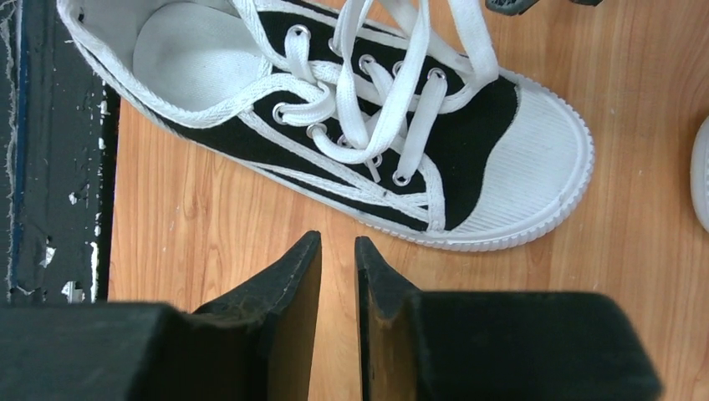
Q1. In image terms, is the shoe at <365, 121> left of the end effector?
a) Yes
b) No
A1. b

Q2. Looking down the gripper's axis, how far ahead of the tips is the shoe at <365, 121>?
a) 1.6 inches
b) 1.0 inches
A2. a

